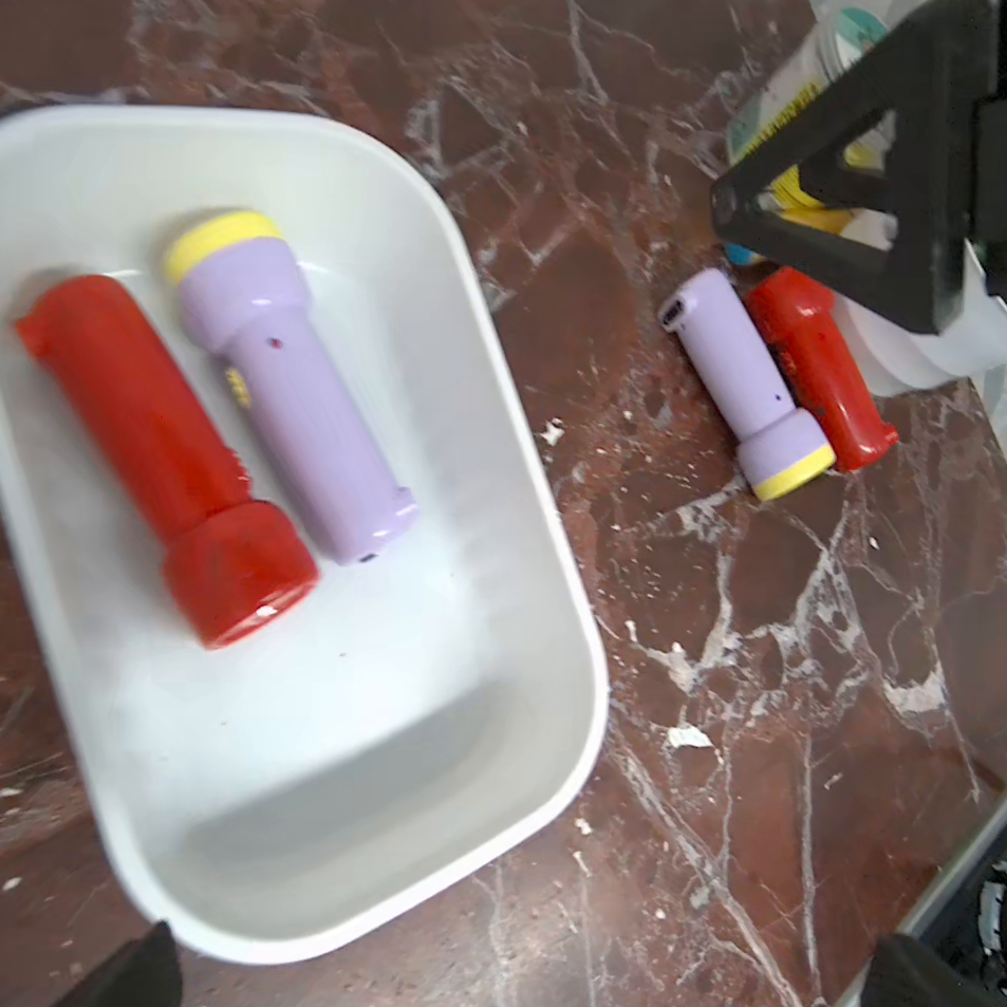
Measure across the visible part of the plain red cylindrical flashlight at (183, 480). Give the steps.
Real size ≈ 12.3 cm
Opposite edges: (63, 282), (269, 621)
Size in pixels = √((269 - 63)² + (621 - 282)²) = 397 px
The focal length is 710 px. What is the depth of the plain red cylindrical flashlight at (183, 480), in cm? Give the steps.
Distance from the camera = focal length · real size / size in pixels = 710 · 12.3 / 397 = 22.0 cm
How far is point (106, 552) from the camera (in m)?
0.249
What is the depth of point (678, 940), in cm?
33.0
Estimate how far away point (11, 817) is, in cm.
22.4
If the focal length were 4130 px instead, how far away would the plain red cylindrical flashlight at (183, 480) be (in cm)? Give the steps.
Distance from the camera = focal length · real size / size in pixels = 4130 · 12.3 / 397 = 128.0 cm
